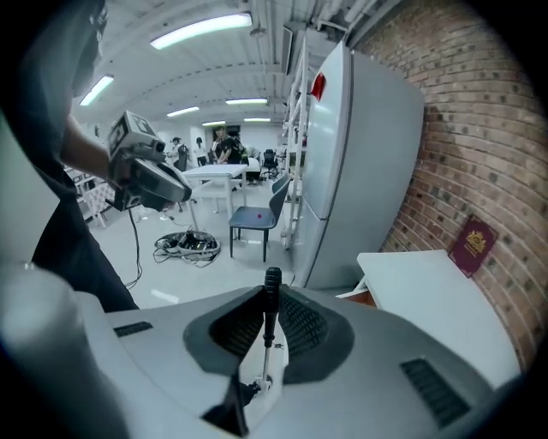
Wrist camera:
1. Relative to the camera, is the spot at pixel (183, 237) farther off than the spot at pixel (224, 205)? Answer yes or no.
no
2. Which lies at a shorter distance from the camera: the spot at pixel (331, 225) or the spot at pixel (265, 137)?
the spot at pixel (331, 225)
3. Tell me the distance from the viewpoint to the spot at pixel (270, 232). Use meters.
about 1.68m
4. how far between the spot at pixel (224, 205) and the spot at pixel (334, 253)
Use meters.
about 2.09m
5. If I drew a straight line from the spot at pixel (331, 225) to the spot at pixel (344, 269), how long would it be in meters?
about 0.44m
